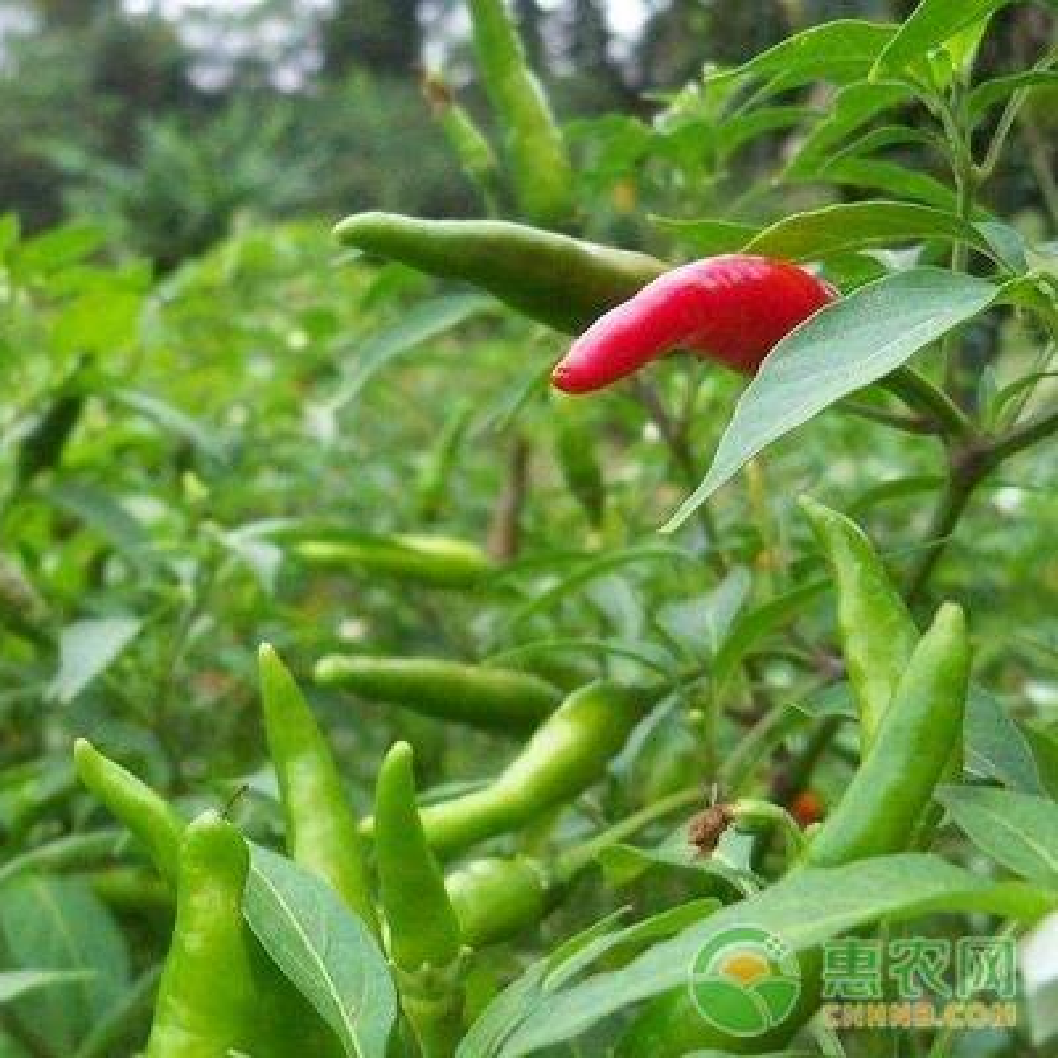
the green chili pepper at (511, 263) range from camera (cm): 40
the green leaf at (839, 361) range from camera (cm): 35
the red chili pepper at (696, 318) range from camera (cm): 38
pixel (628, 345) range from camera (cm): 38
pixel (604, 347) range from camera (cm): 37
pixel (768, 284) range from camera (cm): 39
